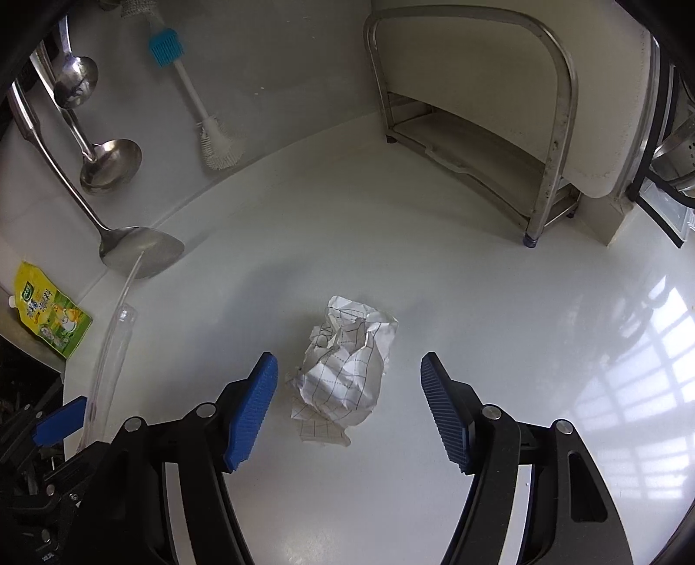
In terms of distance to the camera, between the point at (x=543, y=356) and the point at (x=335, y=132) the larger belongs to the point at (x=335, y=132).
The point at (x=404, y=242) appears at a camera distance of ten inches.
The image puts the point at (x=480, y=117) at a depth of five inches.
